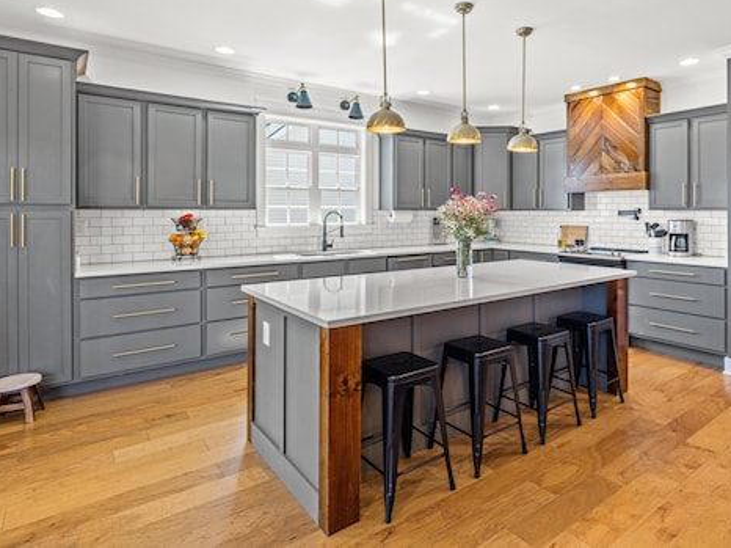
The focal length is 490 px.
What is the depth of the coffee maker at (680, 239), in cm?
484.4
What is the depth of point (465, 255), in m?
3.23
